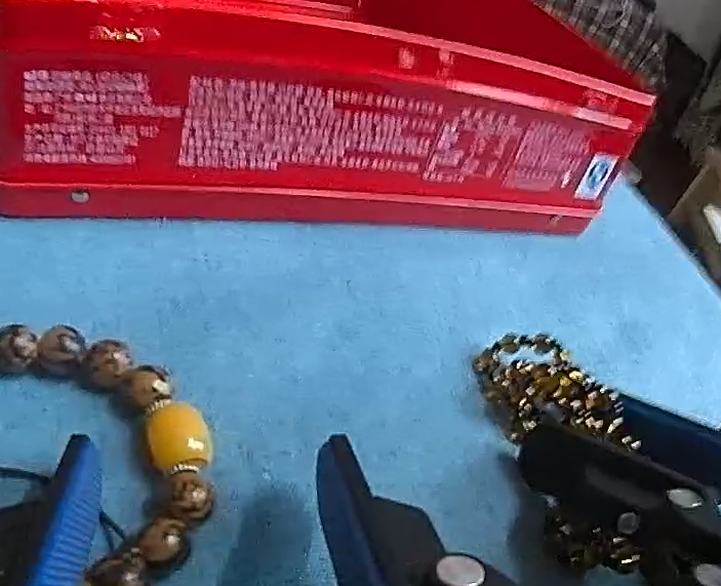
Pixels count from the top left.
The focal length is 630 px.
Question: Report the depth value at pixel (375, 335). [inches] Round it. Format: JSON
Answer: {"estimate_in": 7}

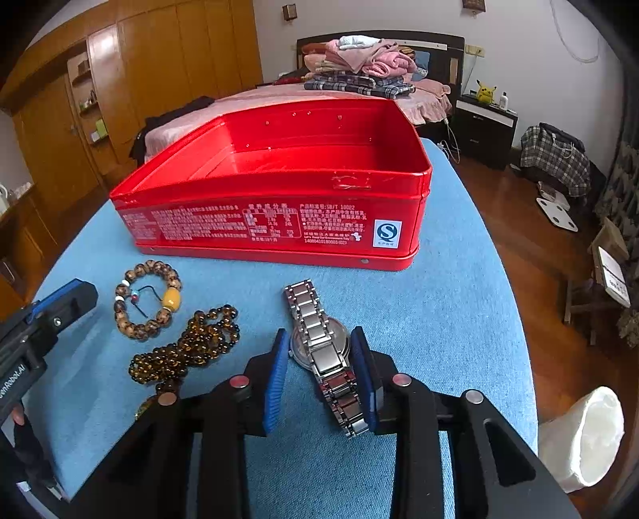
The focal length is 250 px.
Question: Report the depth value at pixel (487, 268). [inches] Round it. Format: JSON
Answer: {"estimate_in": 6}

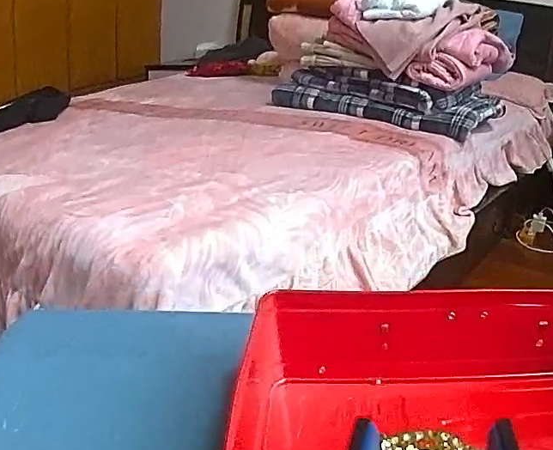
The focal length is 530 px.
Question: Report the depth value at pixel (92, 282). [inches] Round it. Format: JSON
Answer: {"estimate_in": 26}

